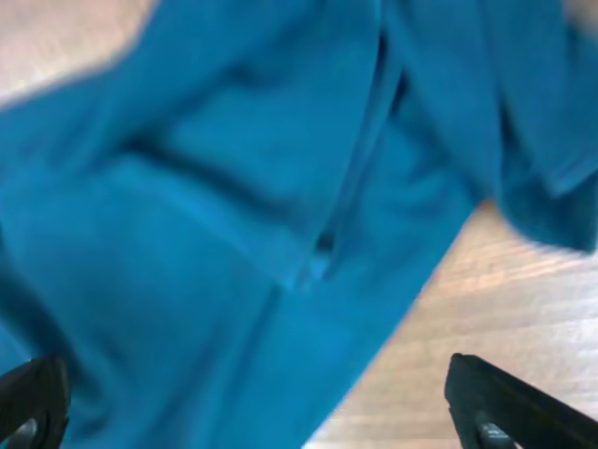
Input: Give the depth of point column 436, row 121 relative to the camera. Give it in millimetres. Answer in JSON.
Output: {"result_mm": 213}
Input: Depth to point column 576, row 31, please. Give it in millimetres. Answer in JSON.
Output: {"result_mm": 203}
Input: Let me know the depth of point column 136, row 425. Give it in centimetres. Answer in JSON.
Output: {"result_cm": 30.4}
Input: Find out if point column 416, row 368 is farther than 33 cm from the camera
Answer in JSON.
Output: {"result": false}
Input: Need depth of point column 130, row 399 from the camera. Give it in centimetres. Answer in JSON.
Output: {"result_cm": 29.9}
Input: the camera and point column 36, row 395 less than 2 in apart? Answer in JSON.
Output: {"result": false}
